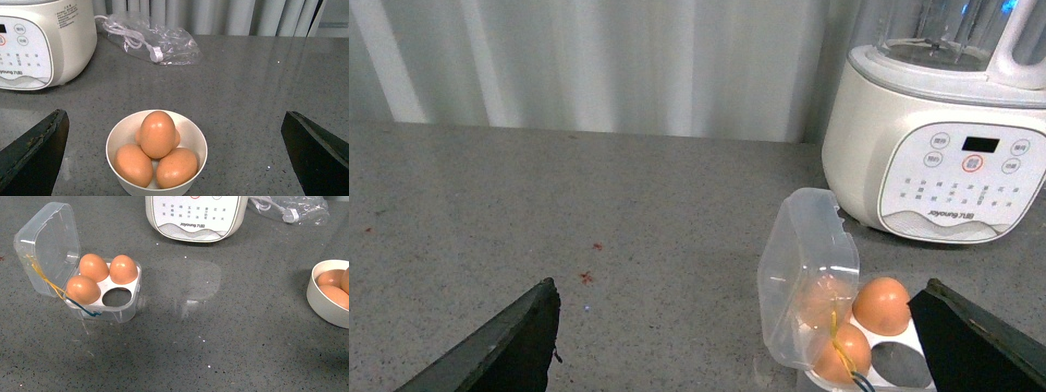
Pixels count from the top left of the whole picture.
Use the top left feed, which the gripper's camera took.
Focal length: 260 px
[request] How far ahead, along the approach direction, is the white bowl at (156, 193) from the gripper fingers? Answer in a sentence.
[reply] To be level with the white bowl at (156, 193), the gripper must still advance 3.4 inches.
